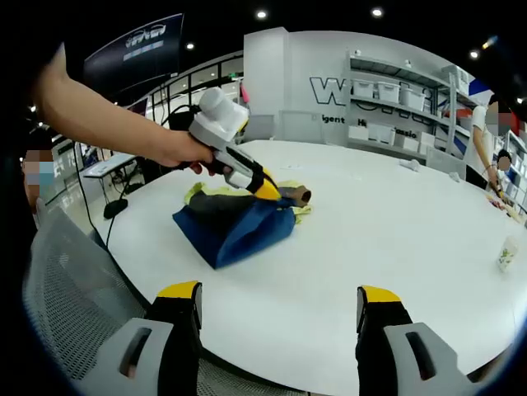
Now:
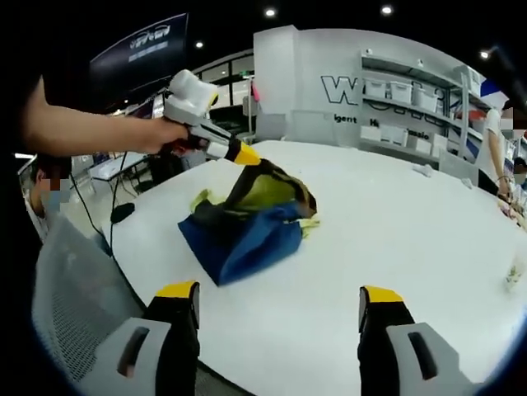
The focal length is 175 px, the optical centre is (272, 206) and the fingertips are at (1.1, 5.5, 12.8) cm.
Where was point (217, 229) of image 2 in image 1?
[212, 218]
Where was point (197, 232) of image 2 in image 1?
[192, 221]
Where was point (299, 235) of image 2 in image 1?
[292, 221]
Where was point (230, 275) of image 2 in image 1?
[227, 258]
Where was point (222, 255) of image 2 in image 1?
[218, 241]
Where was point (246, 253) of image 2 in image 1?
[241, 237]
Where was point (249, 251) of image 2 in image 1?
[245, 235]
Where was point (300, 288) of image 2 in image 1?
[295, 269]
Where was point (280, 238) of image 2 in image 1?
[274, 223]
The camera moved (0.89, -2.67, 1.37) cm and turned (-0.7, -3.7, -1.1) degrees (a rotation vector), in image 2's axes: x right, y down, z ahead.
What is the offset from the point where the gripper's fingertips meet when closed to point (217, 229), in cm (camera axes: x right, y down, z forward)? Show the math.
Same point in image 1: (212, 218)
Lens distortion: too large to triangulate
Depth ≈ 31.3 cm
Right of the camera ≈ -10.3 cm
Down from the camera ≈ 4.4 cm
From the fingertips = (right, down, depth) - fingertips = (-10.3, 4.4, 31.3) - (1.1, 5.5, 12.8) = (-11.4, -1.1, 18.5) cm
Between the fingers? no
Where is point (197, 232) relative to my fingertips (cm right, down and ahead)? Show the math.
Same point in image 1: (192, 221)
Lens distortion: small
With the camera's turn undone = (192, 221) rotated by (0.7, 3.7, 1.1) degrees = (205, 217)
Shift in y = 217 - 232 = -15 px
Pixels from centre = 217 - 206 = 11 px
Depth = (focal length · move down - pixels from centre · move ahead) / shift = (175 · (-2.67) - 11 · 1.37) / (-15) = (-467.25 - 15.07) / (-15) = -482.32 / (-15) = 32.2 cm
Right of the camera ≈ -15.0 cm
Down from the camera ≈ 5.2 cm
From the fingertips = (right, down, depth) - fingertips = (-15.0, 5.2, 32.2) - (1.1, 5.5, 12.8) = (-16.1, -0.3, 19.4) cm
Between the fingers? no
